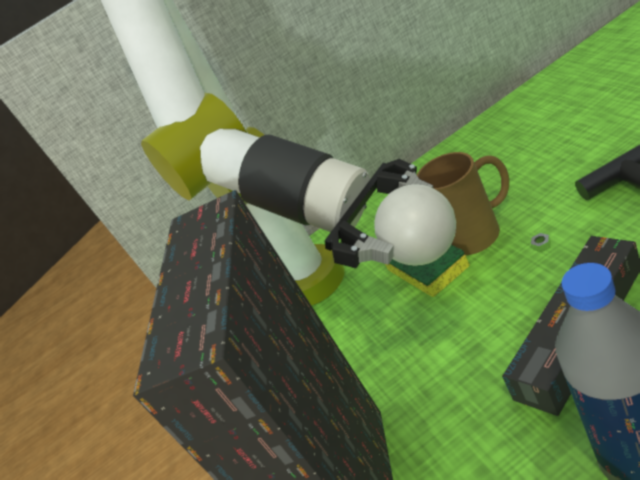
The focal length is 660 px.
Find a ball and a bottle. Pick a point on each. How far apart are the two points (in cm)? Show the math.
Ball: at (416, 224), depth ≈ 51.1 cm
Bottle: at (603, 367), depth ≈ 42.9 cm
Offset in the image plane ≈ 14.5 cm
Depth offset = 51.1 - 42.9 = 8.2 cm
Straight-line distance = sqrt(offset in the image plane^2 + depth offset^2) = sqrt(14.5^2 + 8.2^2) = 16.7 cm
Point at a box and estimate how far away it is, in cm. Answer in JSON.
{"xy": [251, 361], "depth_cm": 40.3}
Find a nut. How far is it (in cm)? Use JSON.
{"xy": [538, 244], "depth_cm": 74.5}
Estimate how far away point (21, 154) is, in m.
3.54
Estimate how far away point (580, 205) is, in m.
0.78
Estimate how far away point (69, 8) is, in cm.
77.1
